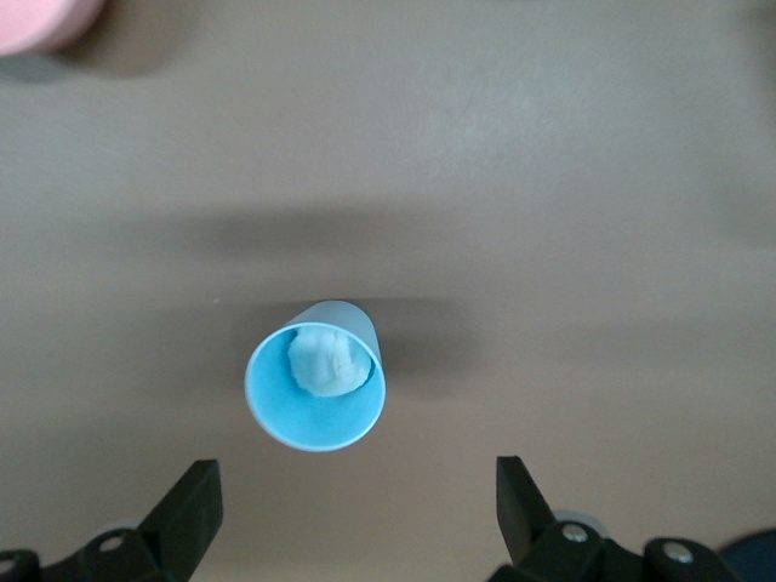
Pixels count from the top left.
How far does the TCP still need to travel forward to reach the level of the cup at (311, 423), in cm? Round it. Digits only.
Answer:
12
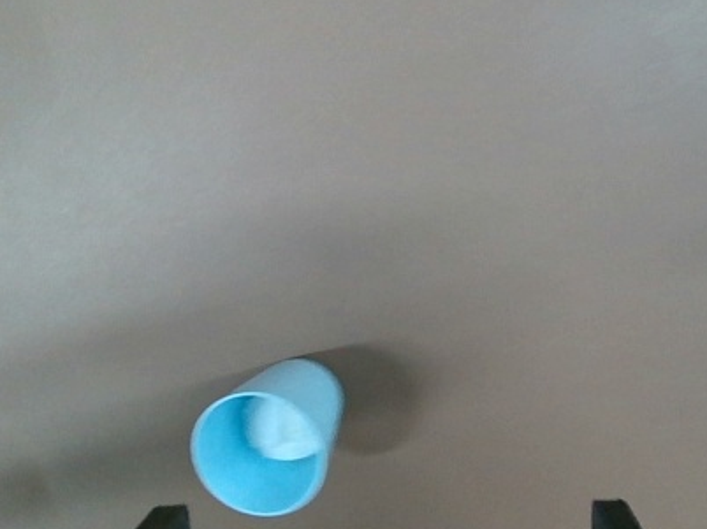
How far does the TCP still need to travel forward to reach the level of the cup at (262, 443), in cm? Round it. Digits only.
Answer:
25
